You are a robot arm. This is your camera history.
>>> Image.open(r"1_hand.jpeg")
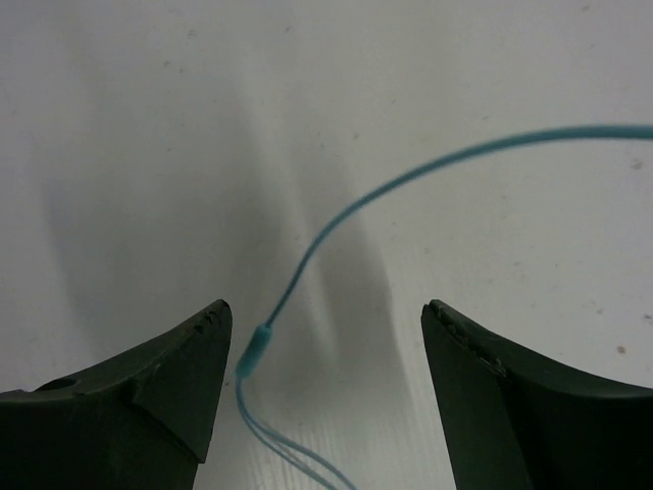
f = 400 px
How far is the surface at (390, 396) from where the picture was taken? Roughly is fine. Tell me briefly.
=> The surface at (390, 396) sits about 184 millimetres away.
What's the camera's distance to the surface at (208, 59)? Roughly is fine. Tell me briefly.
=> It's roughly 181 millimetres from the lens.
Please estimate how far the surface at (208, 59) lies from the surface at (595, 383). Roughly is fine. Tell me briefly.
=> Just about 187 millimetres.
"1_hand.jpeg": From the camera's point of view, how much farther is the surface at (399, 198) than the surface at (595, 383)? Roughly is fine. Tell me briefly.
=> My estimate is 123 millimetres.
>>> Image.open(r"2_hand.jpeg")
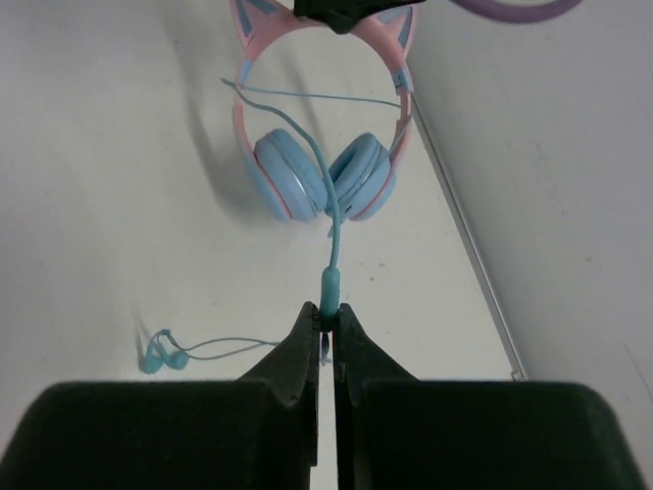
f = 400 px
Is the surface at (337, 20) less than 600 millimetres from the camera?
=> Yes
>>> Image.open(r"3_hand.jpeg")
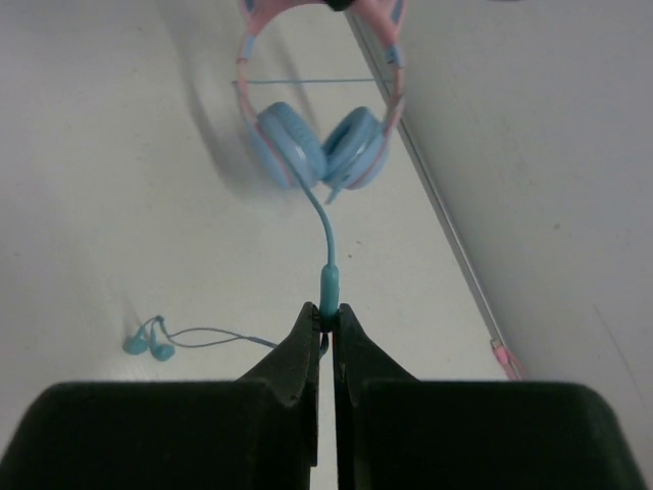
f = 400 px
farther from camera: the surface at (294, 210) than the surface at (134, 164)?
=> Yes
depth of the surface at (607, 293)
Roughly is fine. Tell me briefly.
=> About 583 millimetres.
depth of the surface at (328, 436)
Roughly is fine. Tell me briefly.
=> 83 millimetres from the camera.
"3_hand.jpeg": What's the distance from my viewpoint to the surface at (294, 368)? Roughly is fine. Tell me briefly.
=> Approximately 84 millimetres.
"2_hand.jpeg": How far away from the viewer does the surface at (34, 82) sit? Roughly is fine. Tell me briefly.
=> Maybe 349 millimetres.
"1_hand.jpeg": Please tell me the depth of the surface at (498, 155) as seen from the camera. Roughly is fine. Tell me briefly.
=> I'd say 213 millimetres.
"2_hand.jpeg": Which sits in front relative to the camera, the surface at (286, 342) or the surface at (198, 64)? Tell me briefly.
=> Looks like the surface at (286, 342).
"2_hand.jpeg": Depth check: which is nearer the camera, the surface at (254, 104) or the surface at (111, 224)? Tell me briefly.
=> The surface at (111, 224) is closer.
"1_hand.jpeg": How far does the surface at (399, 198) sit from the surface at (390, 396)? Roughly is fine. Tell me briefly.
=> Approximately 94 millimetres.
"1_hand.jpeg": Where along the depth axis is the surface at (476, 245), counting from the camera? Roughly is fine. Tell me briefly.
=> Looks like 203 millimetres.
